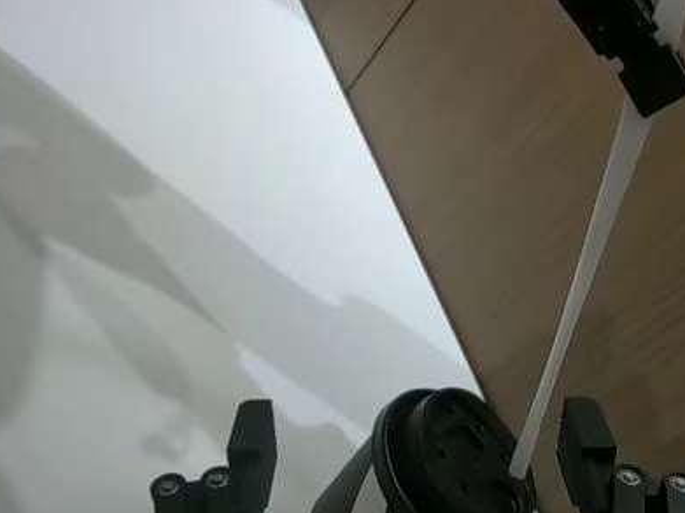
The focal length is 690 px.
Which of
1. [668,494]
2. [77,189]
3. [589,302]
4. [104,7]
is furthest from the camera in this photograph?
[104,7]

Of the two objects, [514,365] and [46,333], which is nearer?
[46,333]

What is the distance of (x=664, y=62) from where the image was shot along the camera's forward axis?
0.21 m

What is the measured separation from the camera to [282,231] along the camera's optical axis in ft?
1.72

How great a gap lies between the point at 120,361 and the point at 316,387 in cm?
12.6

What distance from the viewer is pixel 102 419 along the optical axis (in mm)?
344

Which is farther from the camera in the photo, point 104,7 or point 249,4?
point 249,4

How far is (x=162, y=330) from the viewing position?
0.40 metres

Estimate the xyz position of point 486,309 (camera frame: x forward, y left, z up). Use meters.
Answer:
(0.549, -0.116, -0.043)

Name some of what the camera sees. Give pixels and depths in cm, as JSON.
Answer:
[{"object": "cup", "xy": [433, 496], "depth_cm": 28.7}]

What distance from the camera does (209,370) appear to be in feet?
1.32

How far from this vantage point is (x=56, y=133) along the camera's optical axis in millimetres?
445

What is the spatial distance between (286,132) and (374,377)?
0.25 meters

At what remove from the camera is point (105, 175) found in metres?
0.45

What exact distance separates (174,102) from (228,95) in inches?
2.50

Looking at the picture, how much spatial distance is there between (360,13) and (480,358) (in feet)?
1.35

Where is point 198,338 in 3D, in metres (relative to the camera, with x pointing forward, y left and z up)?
(0.412, 0.085, -0.049)

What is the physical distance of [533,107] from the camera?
539 mm
